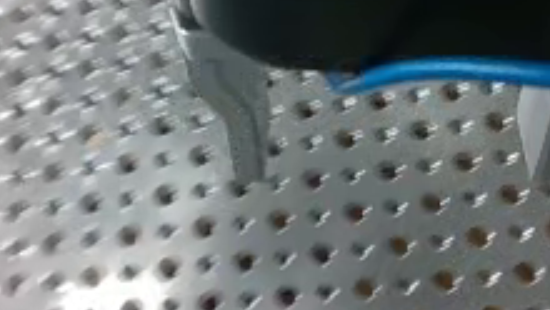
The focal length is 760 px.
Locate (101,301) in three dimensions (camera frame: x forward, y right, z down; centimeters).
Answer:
(28.3, -6.2, 5.3)

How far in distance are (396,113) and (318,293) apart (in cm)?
7.3

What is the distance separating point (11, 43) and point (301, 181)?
135mm

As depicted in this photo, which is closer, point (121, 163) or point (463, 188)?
point (463, 188)

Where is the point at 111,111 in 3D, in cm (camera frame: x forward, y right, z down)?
(30.4, -6.4, -1.7)

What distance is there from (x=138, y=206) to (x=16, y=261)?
0.049m

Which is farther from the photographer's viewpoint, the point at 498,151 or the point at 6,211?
the point at 6,211

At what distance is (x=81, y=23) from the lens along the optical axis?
1.044 feet

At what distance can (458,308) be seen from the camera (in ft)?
0.852

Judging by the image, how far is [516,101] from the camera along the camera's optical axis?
0.906ft

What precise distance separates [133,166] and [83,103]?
3.3cm

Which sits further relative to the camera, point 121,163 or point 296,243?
point 121,163

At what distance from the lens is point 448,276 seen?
265mm

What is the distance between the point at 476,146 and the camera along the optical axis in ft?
0.899

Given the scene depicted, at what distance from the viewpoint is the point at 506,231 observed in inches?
10.38

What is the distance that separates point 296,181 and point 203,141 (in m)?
0.040

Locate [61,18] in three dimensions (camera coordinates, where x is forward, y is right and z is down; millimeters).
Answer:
(321, -87, -56)

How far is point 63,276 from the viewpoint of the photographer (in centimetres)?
28.9

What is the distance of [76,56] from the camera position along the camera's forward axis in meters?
0.314

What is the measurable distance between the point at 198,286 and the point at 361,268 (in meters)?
0.059

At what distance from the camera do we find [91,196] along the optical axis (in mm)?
297
